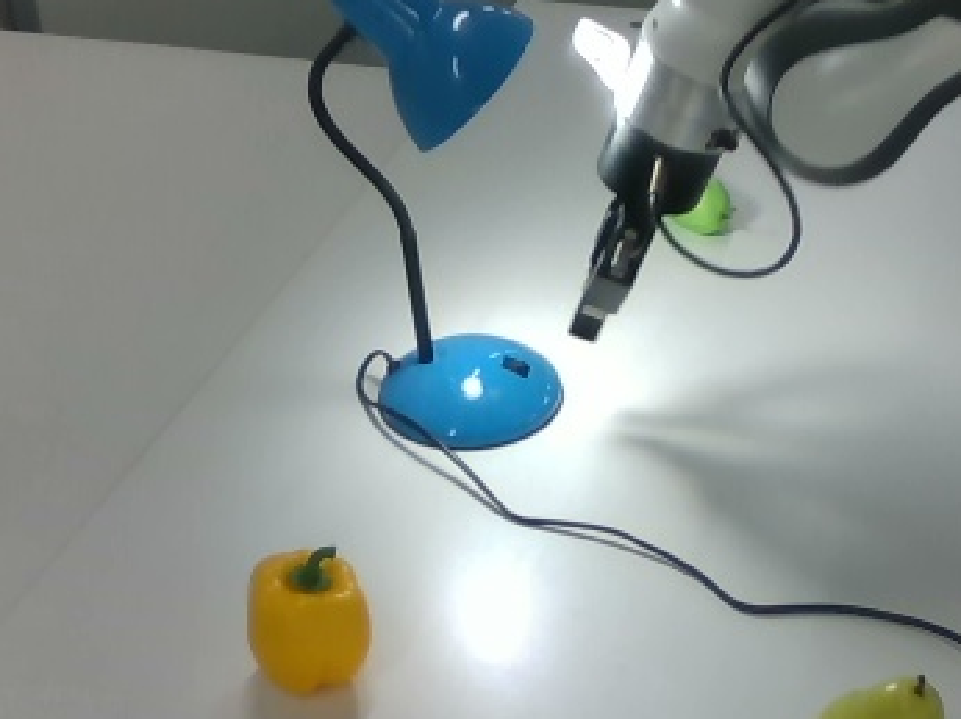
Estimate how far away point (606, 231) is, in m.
1.148
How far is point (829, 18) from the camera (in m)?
0.943
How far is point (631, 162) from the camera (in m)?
1.096
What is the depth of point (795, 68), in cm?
93.3
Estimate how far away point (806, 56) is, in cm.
93.0
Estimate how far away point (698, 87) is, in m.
1.043
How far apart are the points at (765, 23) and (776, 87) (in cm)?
9.0
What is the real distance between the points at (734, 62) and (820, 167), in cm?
11.9
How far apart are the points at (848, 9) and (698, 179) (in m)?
0.184
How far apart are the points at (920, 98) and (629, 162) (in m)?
0.228
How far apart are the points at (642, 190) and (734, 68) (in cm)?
10.5
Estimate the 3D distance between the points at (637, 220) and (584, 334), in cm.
11.7
